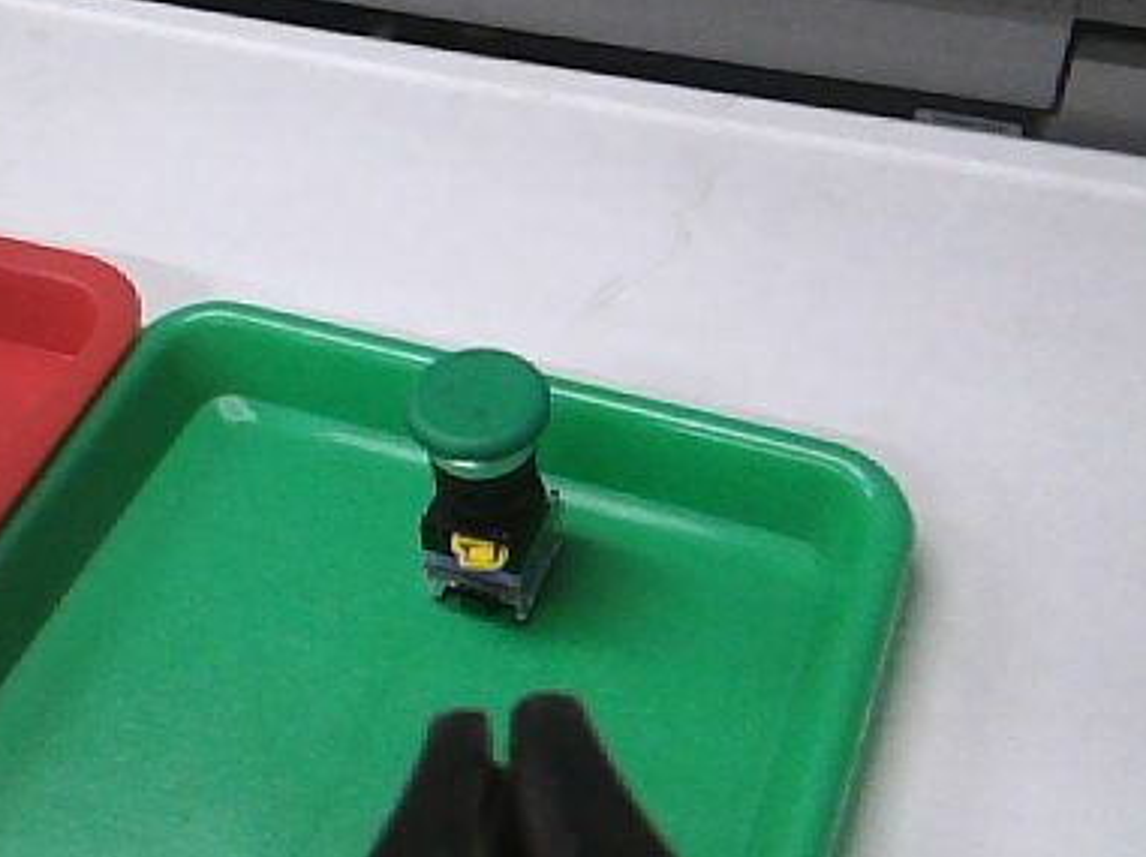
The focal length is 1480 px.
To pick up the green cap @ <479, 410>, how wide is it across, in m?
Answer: 0.036 m.
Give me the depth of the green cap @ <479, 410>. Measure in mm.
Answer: 378 mm.
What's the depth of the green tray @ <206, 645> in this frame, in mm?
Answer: 427 mm.
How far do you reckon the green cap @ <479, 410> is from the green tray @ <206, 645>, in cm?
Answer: 11.5 cm.
